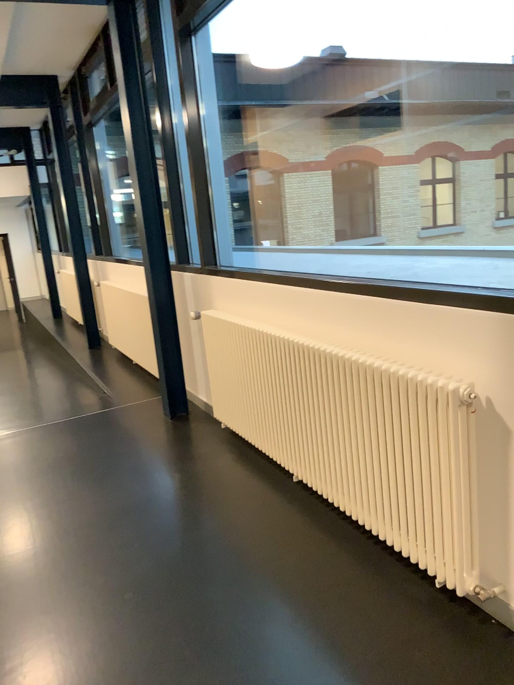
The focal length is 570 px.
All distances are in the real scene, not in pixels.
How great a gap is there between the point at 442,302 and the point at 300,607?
121cm

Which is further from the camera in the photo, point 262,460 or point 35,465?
point 35,465

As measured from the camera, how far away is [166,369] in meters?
4.06

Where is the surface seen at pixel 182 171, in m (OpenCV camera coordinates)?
(-0.51, -1.13, 3.91)

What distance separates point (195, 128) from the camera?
3.76 meters

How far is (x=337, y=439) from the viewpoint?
2.43 m

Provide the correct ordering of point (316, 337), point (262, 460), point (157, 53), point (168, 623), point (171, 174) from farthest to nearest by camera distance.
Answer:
point (171, 174) > point (157, 53) > point (262, 460) > point (316, 337) > point (168, 623)

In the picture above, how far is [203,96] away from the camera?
3.75 m

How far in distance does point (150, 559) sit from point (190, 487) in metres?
0.65

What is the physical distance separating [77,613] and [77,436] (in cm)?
197

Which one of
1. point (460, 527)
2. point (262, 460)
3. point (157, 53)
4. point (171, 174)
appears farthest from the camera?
point (171, 174)

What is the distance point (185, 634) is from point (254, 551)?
1.70ft

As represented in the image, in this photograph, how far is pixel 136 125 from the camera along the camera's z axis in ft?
12.7

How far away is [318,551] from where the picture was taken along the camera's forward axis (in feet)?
7.86

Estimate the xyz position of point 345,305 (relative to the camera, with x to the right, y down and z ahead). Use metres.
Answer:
(0.38, -0.13, 2.41)

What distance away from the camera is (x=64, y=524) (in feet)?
9.25

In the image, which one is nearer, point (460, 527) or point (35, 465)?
point (460, 527)

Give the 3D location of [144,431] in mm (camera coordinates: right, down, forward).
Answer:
(-783, 675, 4000)

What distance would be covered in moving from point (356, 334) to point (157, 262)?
1.98 metres

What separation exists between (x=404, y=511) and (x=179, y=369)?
234 cm

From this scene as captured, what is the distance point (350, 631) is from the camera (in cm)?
194

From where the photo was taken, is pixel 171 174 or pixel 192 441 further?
pixel 171 174

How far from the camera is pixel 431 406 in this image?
189cm
